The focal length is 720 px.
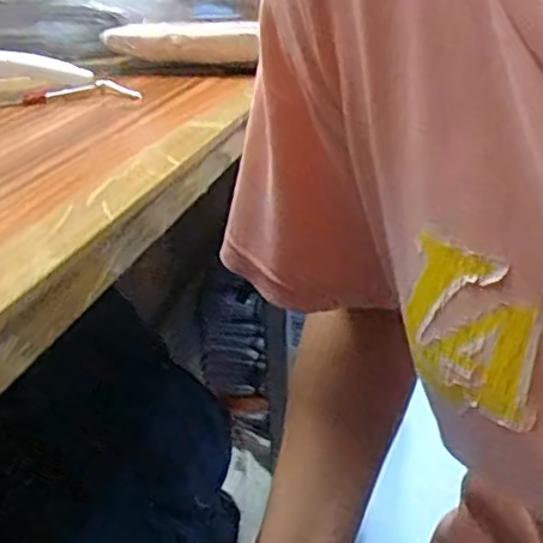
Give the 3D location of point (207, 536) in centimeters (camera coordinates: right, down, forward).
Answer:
(-7.9, 32.1, 90.2)

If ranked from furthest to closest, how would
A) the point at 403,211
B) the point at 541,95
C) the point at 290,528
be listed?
the point at 290,528 > the point at 403,211 > the point at 541,95

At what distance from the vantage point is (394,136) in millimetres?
268

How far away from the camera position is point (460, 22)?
0.232m

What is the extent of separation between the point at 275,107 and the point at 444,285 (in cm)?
12.4

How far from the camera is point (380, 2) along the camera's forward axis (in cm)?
25.0

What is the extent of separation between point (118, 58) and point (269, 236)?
0.481 metres

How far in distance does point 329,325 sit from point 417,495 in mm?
315

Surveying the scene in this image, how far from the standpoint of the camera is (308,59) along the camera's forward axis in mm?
296

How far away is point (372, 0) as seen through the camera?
0.251 meters

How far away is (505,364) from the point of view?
261mm

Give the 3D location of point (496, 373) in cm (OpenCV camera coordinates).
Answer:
(7.9, 3.5, 26.3)

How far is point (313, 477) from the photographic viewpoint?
46.9 centimetres

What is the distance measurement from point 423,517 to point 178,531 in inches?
12.42

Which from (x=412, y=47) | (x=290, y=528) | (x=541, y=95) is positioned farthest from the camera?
(x=290, y=528)

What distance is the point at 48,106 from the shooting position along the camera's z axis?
0.619 meters

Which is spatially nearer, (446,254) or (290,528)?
(446,254)

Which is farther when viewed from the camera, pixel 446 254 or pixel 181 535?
pixel 181 535

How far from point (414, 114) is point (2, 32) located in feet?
2.282

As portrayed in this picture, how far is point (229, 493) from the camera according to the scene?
2.842 feet

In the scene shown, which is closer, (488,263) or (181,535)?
(488,263)

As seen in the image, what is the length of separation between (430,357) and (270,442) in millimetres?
653

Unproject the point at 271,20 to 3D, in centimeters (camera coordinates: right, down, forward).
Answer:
(0.0, -11.2, 31.3)
